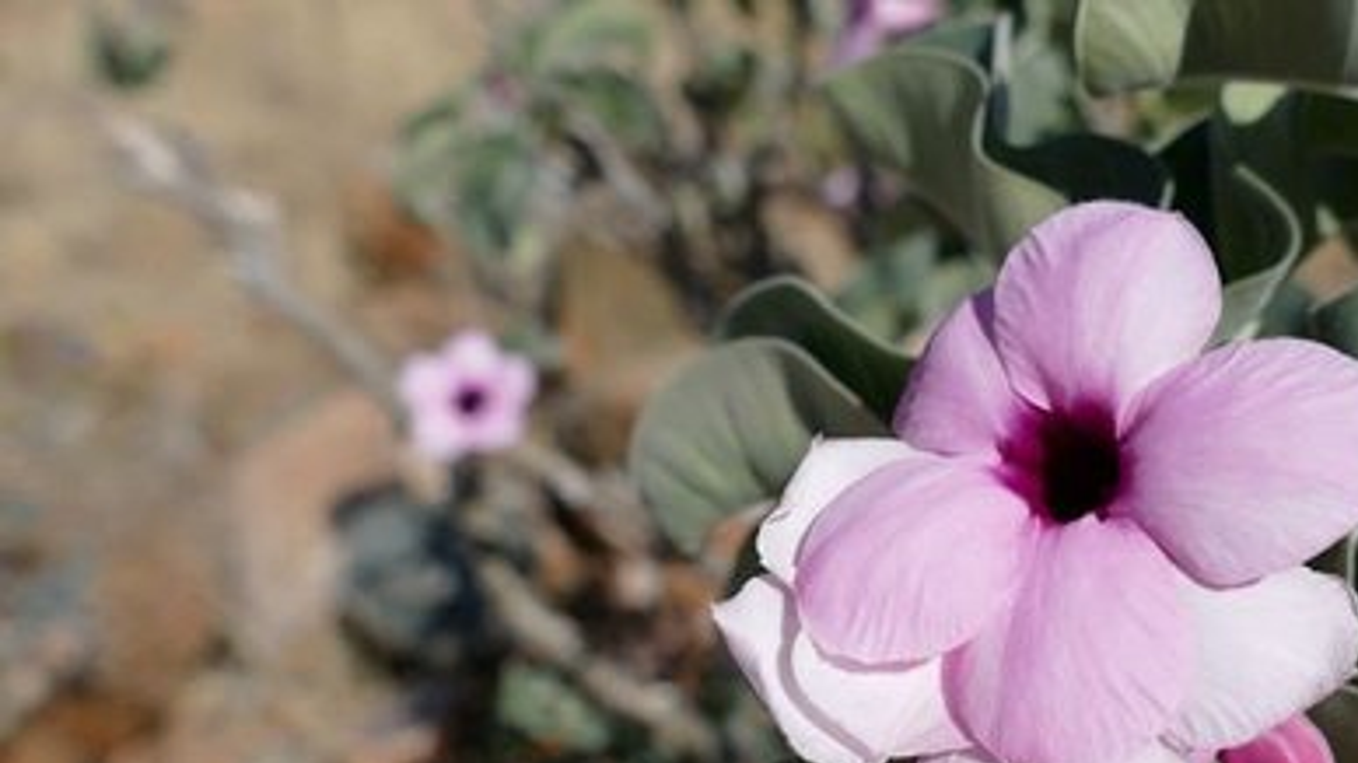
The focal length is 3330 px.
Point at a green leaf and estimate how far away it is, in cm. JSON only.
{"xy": [974, 145], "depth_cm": 45.5}
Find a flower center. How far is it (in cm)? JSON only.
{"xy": [1065, 463], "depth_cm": 39.5}
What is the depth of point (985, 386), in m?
0.395
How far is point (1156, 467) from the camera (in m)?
0.378
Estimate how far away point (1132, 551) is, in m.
0.374
